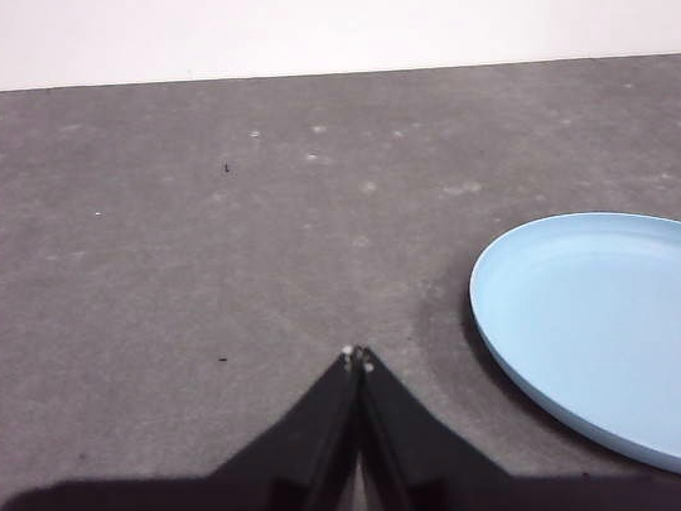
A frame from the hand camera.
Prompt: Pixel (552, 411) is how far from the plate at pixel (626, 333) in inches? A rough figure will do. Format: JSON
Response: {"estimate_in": 3}

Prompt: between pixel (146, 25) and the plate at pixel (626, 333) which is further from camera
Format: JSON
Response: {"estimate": "pixel (146, 25)"}

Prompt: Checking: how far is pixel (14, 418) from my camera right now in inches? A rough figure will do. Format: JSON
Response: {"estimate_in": 11}

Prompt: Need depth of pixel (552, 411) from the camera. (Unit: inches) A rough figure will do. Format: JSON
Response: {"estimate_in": 10}

